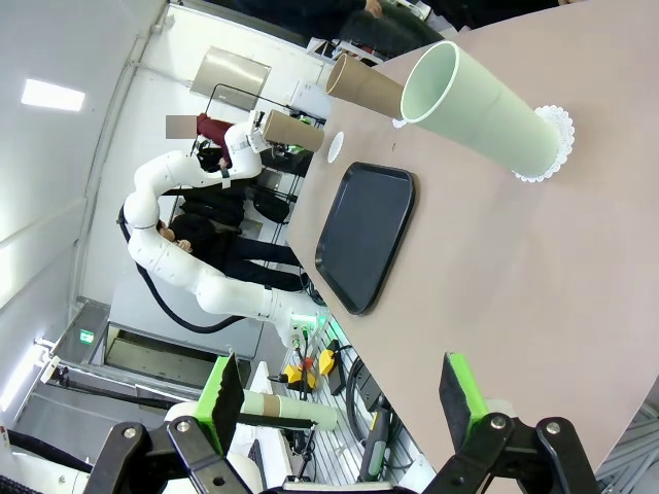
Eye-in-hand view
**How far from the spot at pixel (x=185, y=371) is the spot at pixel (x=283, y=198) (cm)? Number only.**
296.3

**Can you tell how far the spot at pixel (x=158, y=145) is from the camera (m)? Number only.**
3.891

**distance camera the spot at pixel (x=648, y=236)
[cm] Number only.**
22.4

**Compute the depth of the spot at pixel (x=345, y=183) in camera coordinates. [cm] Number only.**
86.5

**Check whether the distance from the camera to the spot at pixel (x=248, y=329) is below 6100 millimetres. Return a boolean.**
True

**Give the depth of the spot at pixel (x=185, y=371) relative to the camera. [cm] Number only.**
511.1

